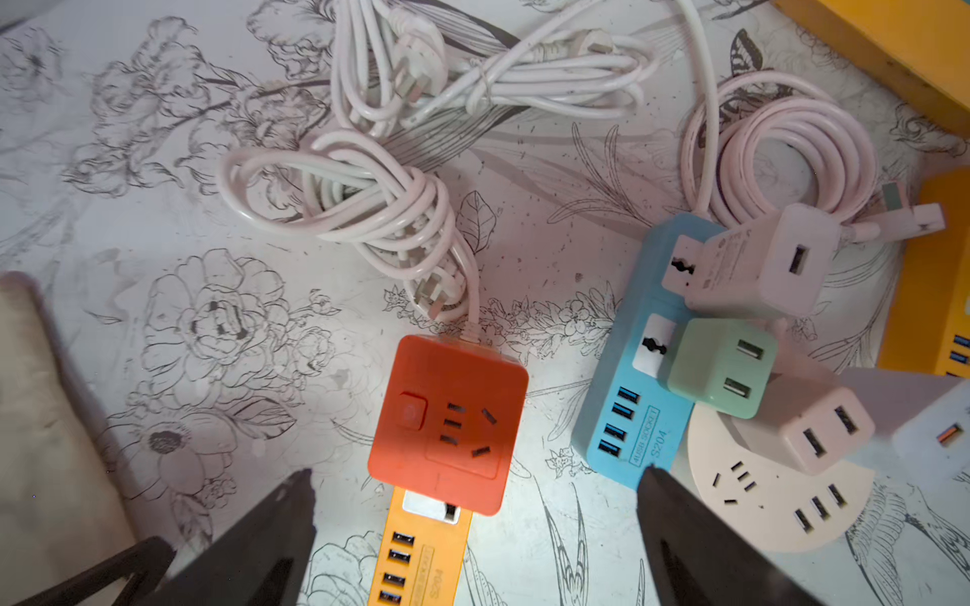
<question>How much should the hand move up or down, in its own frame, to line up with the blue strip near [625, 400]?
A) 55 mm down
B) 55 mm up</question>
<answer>A)</answer>
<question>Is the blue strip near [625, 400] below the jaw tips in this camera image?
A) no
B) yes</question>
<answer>A)</answer>
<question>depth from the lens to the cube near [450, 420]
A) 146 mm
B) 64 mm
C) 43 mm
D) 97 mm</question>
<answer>A)</answer>
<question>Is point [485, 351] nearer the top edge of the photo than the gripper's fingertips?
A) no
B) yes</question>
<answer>B)</answer>
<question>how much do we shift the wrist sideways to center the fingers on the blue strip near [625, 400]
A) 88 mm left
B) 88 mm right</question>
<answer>B)</answer>
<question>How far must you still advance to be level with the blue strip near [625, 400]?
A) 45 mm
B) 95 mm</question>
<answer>B)</answer>
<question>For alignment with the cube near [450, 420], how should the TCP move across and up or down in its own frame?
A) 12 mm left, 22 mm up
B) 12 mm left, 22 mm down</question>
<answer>B)</answer>
